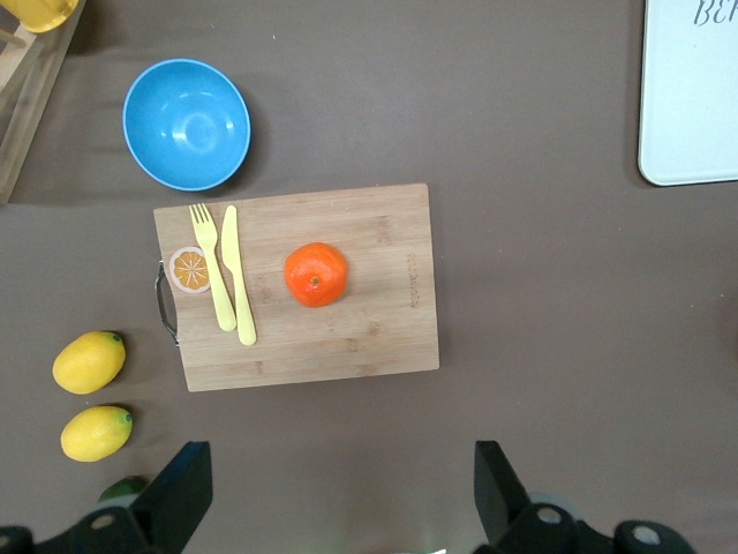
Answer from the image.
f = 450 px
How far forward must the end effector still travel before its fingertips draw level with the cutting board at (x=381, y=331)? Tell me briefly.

16 inches from the fingertips.

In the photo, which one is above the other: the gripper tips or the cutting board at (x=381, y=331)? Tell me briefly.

In the photo, the cutting board at (x=381, y=331) is above the gripper tips.

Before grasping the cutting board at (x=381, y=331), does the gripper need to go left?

no

